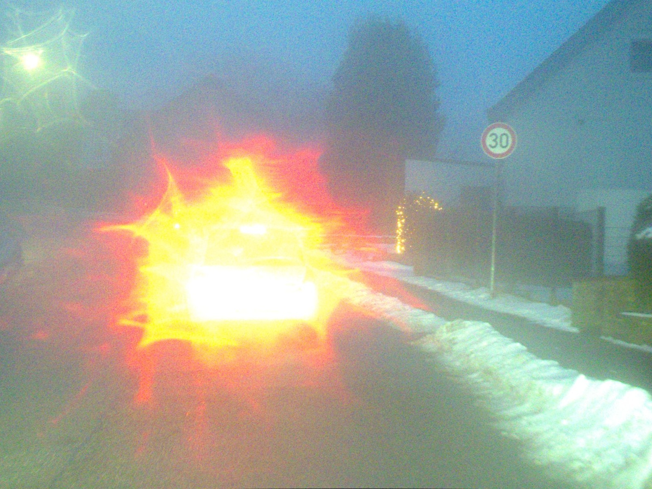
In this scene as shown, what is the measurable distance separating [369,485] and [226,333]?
8.15 metres

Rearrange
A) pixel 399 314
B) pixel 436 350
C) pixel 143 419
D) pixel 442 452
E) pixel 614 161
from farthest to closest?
pixel 614 161
pixel 399 314
pixel 436 350
pixel 143 419
pixel 442 452

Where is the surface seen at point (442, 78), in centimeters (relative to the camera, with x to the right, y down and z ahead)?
(189, -267, 2260)

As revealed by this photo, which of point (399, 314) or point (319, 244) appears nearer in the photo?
point (319, 244)

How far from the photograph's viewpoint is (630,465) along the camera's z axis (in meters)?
7.90

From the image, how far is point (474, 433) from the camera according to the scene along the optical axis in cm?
988

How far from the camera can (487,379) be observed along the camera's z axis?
41.8 feet

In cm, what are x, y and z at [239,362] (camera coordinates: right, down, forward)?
(-98, 134, 1589)

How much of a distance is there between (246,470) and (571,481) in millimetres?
1924

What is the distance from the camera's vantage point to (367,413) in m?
10.9

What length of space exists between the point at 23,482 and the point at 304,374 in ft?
18.3

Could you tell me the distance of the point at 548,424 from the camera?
984 cm

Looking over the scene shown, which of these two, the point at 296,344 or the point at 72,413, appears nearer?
the point at 72,413

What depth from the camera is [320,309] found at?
16.1m

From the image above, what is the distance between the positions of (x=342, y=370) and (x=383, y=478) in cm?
555

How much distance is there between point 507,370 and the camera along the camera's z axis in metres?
12.5

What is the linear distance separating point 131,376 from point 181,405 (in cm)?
203

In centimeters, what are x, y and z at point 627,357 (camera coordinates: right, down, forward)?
(299, 112, 1380)

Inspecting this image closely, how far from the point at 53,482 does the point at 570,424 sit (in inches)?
139

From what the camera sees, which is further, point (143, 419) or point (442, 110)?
point (442, 110)

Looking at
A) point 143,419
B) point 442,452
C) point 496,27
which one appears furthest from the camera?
point 496,27

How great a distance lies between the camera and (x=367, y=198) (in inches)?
2171

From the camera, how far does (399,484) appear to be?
25.9 ft
